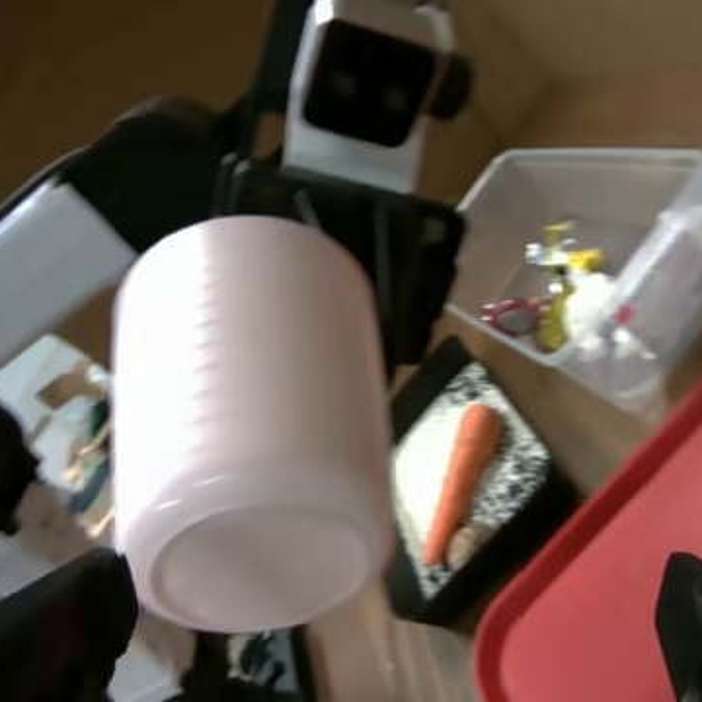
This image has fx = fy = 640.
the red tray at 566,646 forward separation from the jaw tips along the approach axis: 22.6 centimeters
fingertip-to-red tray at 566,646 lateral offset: right 11.5 centimeters
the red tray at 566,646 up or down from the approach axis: down
